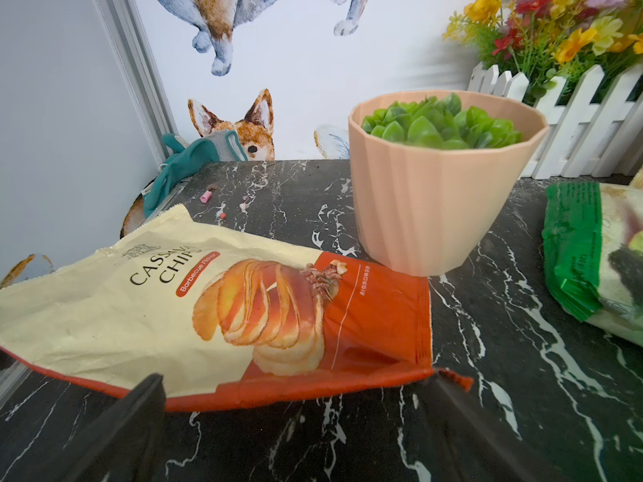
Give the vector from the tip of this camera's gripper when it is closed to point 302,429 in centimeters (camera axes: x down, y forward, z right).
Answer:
(6.2, 7.4, -0.4)

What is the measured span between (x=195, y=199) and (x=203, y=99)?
17.3cm

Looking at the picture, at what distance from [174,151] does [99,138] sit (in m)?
0.122

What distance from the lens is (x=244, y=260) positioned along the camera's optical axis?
0.232m

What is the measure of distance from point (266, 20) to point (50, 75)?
10.57 inches

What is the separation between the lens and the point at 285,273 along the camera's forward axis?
224 millimetres

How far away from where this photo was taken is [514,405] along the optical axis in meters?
0.182

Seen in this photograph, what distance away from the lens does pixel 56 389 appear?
18.6 cm

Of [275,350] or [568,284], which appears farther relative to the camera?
[568,284]

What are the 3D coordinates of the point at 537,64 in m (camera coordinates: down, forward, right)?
(-0.179, 0.311, 0.232)

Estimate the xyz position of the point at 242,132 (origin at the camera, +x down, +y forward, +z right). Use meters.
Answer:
(-0.179, 0.461, -0.141)

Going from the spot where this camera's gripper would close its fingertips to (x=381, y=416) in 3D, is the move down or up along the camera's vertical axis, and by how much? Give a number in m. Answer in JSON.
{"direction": "down", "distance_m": 0.055}

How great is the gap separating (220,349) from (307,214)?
0.639 feet

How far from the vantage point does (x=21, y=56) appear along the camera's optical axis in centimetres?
23.9

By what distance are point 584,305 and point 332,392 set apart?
0.195m

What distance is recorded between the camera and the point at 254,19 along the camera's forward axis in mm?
365

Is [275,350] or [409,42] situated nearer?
[275,350]

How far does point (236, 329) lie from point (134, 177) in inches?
14.09

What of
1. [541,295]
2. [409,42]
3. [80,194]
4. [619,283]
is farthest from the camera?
[409,42]

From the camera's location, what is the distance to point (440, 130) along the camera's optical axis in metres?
0.196

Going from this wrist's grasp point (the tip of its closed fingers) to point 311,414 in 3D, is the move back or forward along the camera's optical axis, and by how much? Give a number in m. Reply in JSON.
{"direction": "forward", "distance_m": 0.081}

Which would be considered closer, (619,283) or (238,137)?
(619,283)

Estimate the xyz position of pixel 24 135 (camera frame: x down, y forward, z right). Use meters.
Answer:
(-0.100, 0.245, -0.302)

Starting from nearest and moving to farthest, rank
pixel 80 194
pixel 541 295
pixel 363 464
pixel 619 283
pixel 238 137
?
1. pixel 363 464
2. pixel 619 283
3. pixel 541 295
4. pixel 80 194
5. pixel 238 137

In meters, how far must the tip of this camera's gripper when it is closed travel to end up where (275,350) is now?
0.094

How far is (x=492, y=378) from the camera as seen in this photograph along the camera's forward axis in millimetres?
194

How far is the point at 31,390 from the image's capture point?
0.186 m
